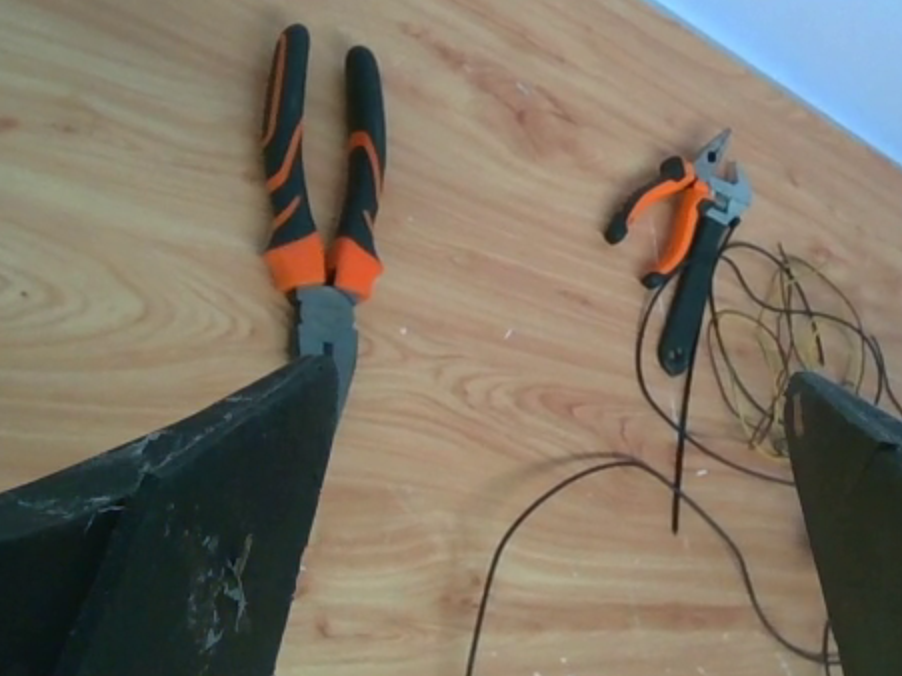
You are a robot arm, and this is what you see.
### Based on this wrist cam shot, is the pliers @ (329, 283) left of where the TCP is now?
Yes.

